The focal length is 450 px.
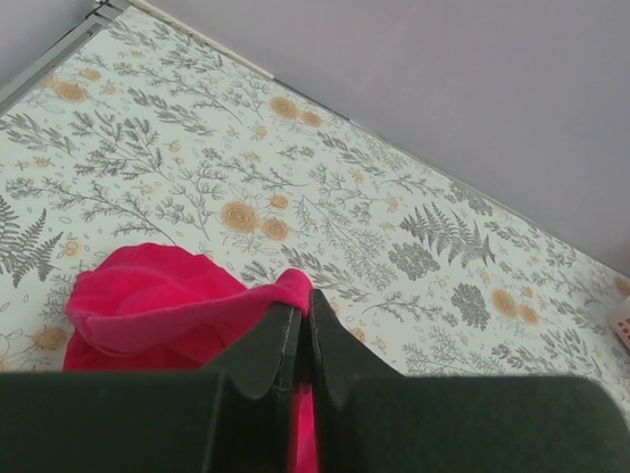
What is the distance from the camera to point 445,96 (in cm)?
61.9

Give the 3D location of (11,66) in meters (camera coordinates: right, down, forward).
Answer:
(-0.324, -0.182, 0.469)

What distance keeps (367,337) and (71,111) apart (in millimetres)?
383

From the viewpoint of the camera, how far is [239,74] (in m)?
0.60

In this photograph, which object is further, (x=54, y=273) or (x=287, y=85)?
(x=287, y=85)

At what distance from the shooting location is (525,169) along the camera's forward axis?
2.220ft

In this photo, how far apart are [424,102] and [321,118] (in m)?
0.15

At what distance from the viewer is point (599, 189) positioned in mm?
674

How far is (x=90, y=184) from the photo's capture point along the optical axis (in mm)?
418

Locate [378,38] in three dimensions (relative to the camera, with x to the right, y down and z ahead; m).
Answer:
(0.082, -0.257, 0.581)

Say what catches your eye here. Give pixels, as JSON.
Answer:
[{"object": "red cloth", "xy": [168, 308]}]

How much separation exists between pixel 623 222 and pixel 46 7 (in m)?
0.85

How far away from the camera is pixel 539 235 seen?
0.70 m

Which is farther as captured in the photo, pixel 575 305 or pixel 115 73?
pixel 575 305

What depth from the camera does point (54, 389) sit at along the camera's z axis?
32mm

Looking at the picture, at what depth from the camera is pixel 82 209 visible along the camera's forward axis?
1.314 ft

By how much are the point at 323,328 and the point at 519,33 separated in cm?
56.7

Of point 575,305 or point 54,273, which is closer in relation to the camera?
point 54,273
